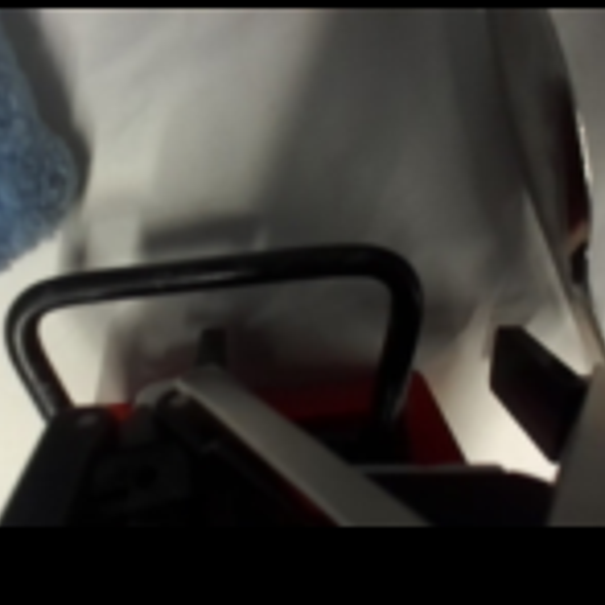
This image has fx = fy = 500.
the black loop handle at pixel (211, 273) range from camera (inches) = 4.3
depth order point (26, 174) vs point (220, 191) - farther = point (220, 191)
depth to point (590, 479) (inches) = 3.2
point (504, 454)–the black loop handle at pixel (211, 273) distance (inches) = 5.9
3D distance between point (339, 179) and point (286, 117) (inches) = 0.9
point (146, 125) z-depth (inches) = 4.9
